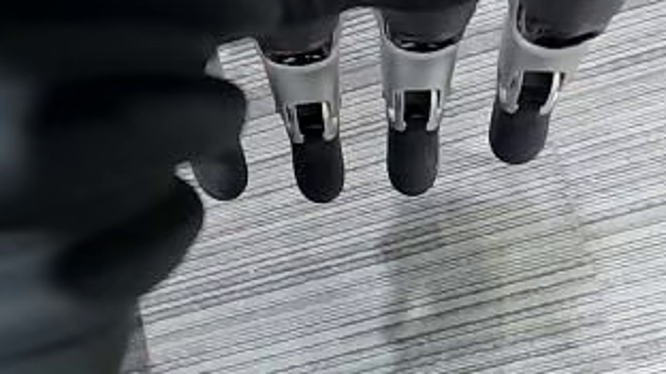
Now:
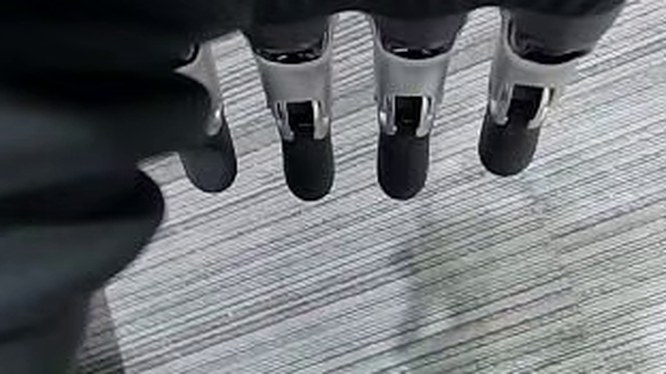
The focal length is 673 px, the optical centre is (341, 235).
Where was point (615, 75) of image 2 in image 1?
[660, 66]
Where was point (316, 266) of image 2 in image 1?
[342, 231]
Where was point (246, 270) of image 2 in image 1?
[270, 229]
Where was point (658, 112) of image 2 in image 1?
out of view
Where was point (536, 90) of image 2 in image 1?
moved
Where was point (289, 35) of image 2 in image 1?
on the gripper
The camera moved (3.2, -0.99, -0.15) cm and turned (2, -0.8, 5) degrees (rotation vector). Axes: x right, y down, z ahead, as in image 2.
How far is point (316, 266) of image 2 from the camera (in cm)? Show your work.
In image 1: (342, 231)
Lens distortion: small
Corrected for the turn = (342, 231) rotated by (-2, 0.8, -5) degrees = (352, 254)
Disparity in x = 352 - 316 = 36 px
Pixels from centre = 352 - 341 = 11 px
Depth = (focal length × move right - pixels from centre × move ahead) / disparity = (673 × 3.2 - 11 × (-0.15)) / 36 = (2153.6 - (-1.65)) / 36 = 2155.25 / 36 = 59.9 cm
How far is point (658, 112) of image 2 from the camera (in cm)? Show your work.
In image 1: out of view, so can't triangulate
Estimated depth ≈ 58.3 cm
